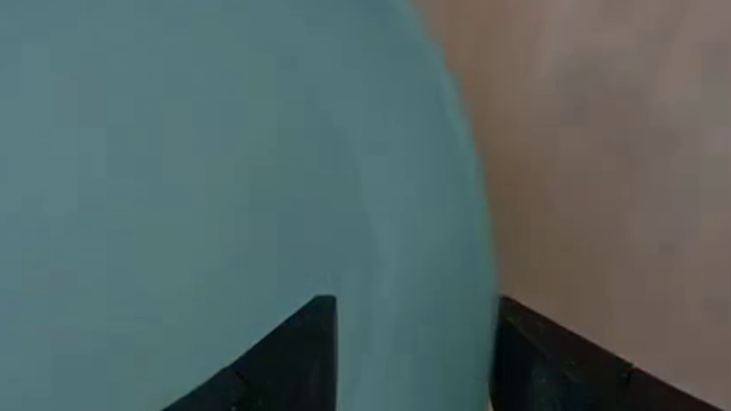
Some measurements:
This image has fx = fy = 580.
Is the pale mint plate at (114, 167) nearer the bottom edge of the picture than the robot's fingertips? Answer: No
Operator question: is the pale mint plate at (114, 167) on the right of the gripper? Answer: No
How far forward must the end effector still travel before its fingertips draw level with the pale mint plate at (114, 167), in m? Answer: 0.042
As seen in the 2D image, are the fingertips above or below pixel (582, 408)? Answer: Above
